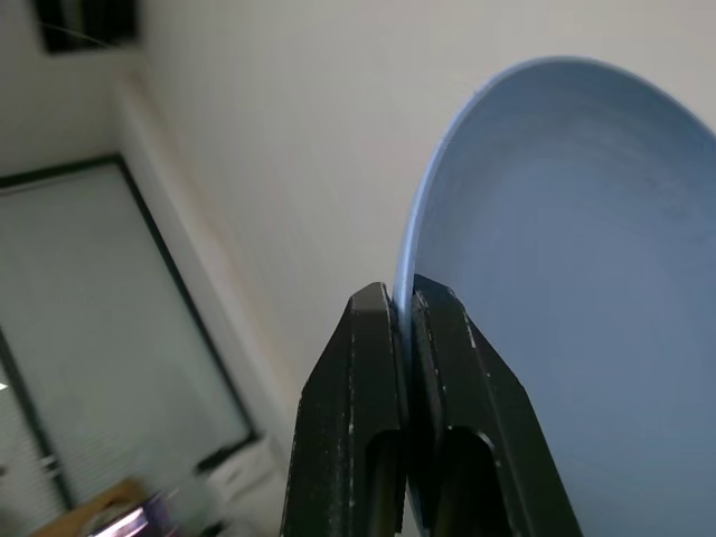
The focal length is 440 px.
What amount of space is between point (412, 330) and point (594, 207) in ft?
0.35

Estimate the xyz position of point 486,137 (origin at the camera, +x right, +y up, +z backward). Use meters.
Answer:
(0.038, 0.037, -0.122)

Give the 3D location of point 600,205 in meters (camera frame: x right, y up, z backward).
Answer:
(0.086, 0.022, -0.151)

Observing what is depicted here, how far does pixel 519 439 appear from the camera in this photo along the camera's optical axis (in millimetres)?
60

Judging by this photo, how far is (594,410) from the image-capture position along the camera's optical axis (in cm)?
12.7

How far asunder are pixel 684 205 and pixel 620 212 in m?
0.03

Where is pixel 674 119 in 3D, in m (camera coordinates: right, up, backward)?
(0.116, 0.054, -0.156)

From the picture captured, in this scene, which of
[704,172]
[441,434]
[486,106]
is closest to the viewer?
[441,434]

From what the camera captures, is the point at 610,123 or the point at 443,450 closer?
the point at 443,450

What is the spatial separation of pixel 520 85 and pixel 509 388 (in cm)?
9.5

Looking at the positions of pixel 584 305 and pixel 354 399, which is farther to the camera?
pixel 584 305

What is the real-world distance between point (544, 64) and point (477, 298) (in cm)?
7.1

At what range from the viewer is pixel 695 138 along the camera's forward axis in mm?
159

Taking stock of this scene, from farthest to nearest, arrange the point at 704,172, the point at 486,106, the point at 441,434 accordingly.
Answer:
the point at 704,172 → the point at 486,106 → the point at 441,434

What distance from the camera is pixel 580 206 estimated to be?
5.76 inches

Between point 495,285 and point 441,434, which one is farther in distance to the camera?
point 495,285

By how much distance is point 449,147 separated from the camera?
0.335 feet

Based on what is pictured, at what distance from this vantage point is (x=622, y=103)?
15.0 centimetres

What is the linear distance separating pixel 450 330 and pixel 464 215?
0.180 ft

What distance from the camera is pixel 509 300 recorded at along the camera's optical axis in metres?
0.12

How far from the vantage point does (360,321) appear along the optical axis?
74 mm

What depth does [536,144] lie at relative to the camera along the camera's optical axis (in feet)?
0.46

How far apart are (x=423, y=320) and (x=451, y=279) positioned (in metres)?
0.04
